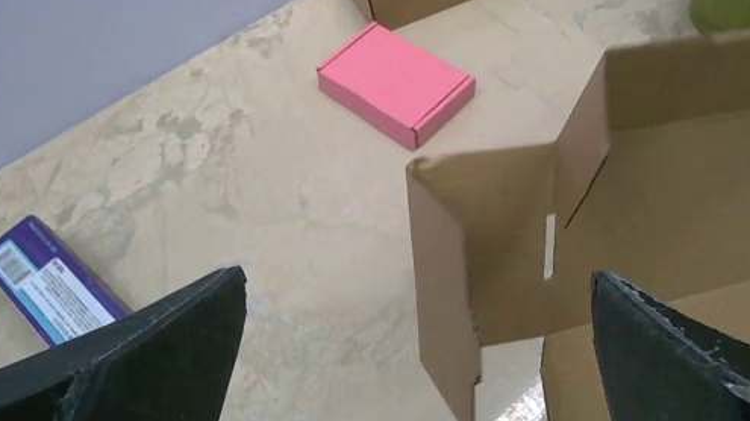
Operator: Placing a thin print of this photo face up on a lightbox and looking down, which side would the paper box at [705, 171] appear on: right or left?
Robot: right
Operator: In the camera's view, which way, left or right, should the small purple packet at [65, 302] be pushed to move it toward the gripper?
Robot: right
